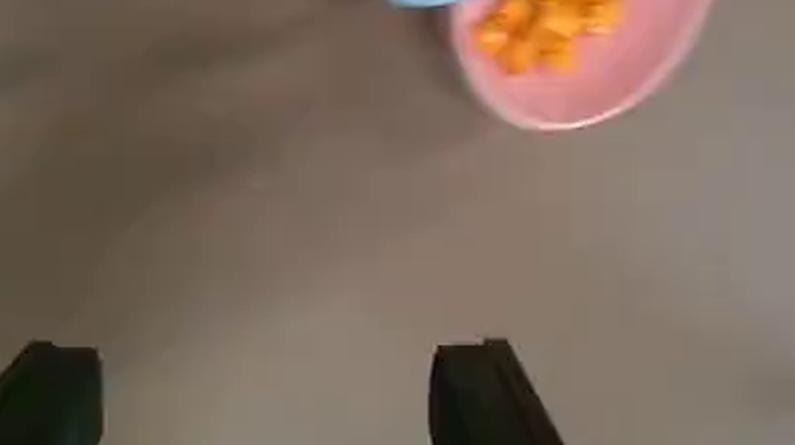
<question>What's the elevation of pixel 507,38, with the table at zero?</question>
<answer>approximately 0.7 inches</answer>
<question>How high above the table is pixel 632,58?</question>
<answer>approximately 1.6 inches</answer>
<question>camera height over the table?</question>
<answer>approximately 12.5 inches</answer>
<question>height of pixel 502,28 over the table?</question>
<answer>approximately 0.8 inches</answer>
